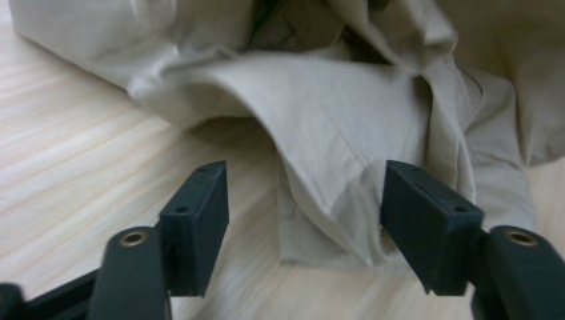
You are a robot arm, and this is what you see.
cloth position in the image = (347, 154)
